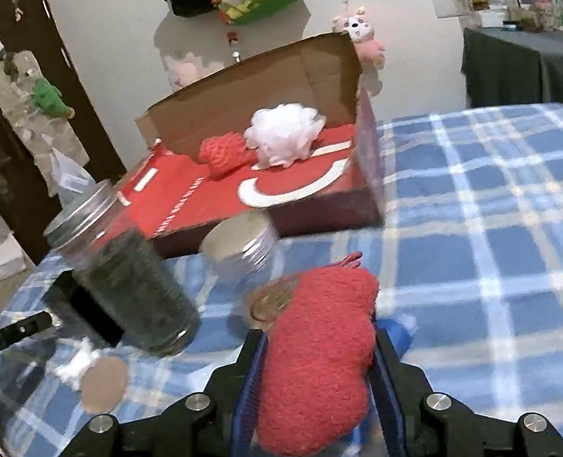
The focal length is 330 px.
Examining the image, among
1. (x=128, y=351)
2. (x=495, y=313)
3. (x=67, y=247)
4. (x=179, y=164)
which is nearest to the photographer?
(x=495, y=313)

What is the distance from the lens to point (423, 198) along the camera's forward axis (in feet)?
0.851

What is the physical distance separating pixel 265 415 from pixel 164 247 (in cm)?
25.3

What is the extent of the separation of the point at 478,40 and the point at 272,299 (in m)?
1.146

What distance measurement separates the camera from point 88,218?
170 mm

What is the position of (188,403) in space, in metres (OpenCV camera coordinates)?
(-0.025, 0.044, 0.074)

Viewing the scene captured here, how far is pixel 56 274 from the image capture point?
47.0 centimetres

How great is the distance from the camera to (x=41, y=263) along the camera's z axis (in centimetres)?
57.1

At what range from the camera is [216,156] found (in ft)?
1.422

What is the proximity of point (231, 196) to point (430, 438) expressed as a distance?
0.364 m

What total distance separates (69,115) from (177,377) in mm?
1701

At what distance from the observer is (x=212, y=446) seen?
0.063 meters

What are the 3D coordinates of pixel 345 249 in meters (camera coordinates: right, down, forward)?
(0.048, 0.015, 0.244)

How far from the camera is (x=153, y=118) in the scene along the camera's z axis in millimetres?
523

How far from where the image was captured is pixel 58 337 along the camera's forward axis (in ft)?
1.016

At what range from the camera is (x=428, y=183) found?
273mm

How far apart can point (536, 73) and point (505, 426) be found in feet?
2.519

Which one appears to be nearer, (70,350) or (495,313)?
(495,313)

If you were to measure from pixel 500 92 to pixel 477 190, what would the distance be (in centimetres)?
81.9

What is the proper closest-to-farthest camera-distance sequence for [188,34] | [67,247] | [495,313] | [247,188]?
[495,313] < [67,247] < [247,188] < [188,34]

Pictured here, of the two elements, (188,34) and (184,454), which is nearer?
(184,454)

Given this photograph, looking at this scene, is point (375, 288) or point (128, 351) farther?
point (128, 351)

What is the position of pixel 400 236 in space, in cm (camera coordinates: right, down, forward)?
(8.8, 0.5, 23.3)
